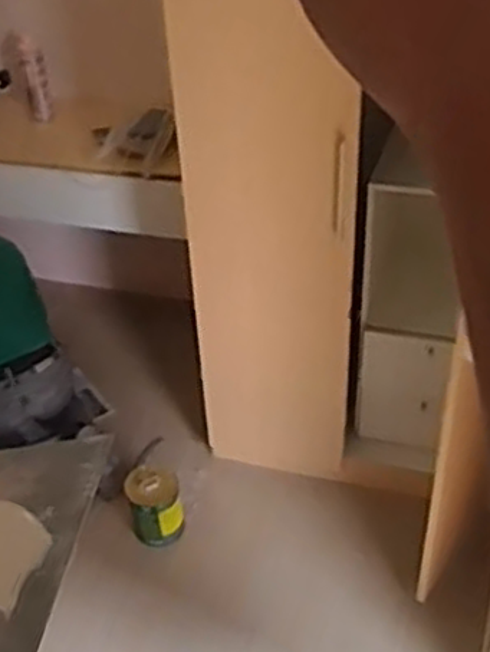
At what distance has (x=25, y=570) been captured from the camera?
388mm

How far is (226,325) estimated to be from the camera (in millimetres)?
2546

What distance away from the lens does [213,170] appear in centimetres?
234.2

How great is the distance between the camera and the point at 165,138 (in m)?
2.661

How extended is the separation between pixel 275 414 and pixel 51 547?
2271 millimetres

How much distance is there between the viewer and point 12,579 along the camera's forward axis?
0.385 metres

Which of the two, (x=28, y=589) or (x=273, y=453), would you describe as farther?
(x=273, y=453)

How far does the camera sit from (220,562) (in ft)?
8.327

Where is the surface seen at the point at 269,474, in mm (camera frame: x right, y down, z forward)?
(74, 450, 2719)

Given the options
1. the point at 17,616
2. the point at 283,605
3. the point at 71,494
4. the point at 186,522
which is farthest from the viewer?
the point at 186,522

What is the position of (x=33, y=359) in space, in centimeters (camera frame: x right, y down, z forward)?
(-61.1, 9.7, 259.6)

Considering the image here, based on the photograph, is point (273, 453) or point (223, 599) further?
point (273, 453)

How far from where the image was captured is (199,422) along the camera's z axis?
2.879m

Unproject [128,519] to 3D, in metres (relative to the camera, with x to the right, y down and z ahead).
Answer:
(-0.332, 0.552, 2.535)

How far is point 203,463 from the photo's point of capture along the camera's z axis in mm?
2826

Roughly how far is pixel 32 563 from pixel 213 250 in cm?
209.4

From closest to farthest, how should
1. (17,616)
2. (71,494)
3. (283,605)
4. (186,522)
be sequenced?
1. (17,616)
2. (71,494)
3. (283,605)
4. (186,522)

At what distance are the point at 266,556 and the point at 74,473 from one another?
2.169 m

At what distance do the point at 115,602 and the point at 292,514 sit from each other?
0.570 metres

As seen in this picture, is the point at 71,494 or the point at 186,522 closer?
the point at 71,494

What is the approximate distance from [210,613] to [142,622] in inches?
7.79

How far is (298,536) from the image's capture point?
2530 millimetres

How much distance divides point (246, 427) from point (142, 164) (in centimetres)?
84.4
